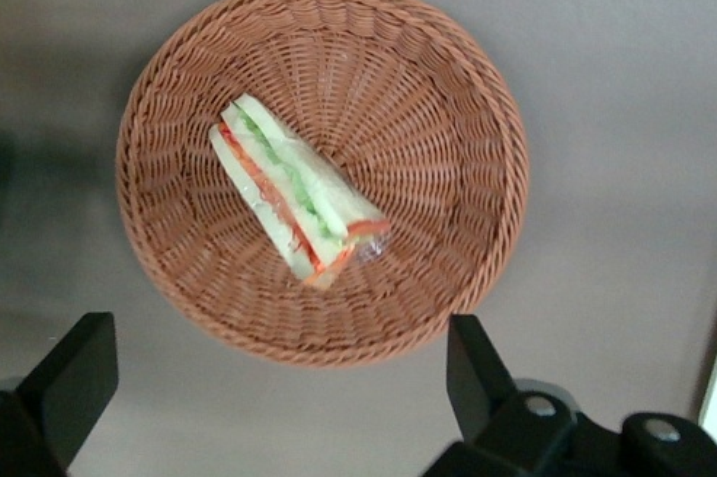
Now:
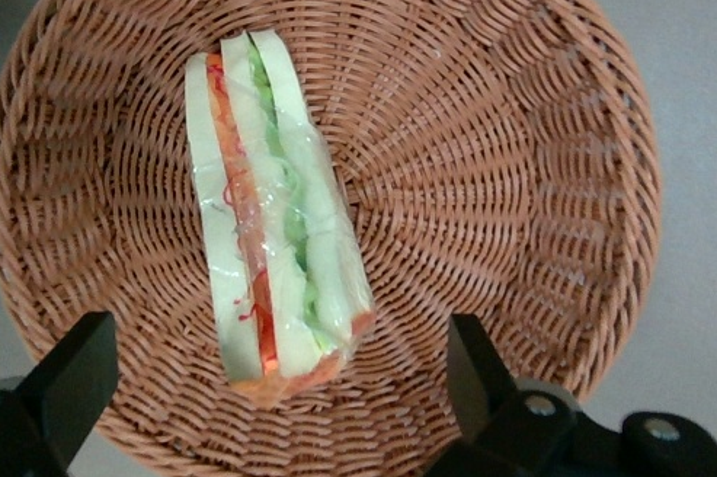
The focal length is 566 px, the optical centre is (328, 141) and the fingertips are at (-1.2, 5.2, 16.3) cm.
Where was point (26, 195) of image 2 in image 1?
[150, 220]
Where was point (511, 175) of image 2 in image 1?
[443, 136]
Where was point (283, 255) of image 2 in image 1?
[301, 212]
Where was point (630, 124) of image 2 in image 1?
[498, 101]
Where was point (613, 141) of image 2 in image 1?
[492, 112]
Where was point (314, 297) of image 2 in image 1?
[324, 223]
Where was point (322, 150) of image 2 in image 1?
[302, 148]
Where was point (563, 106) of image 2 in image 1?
[461, 94]
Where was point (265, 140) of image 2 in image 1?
[268, 158]
